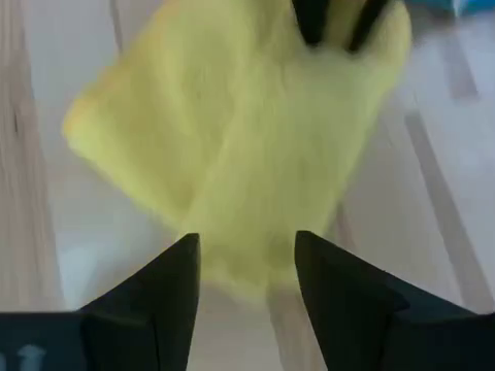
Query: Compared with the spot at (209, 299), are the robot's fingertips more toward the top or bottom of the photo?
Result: Top
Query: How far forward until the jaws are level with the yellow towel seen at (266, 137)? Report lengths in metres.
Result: Approximately 0.05 m
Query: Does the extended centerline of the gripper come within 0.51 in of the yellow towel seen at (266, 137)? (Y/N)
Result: N
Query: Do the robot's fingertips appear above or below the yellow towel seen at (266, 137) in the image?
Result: Below
